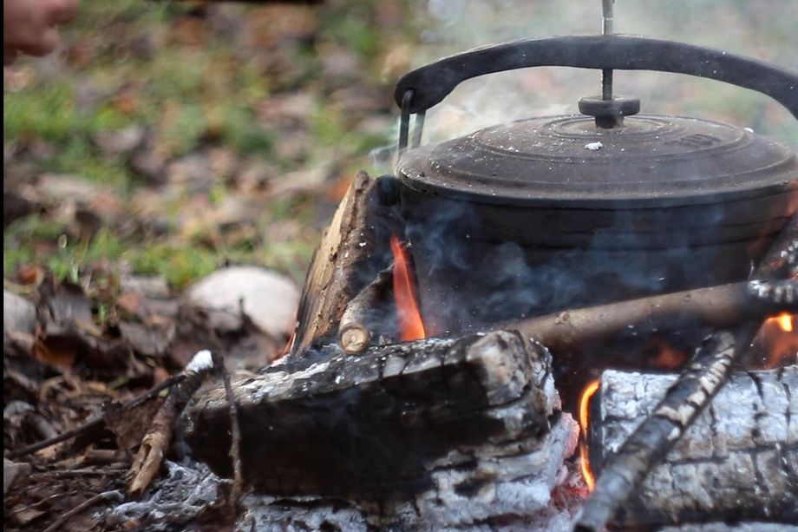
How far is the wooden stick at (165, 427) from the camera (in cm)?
231.4
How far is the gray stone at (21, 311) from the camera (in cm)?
251.7
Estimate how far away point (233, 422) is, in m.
2.19
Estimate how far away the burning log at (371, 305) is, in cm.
230.3
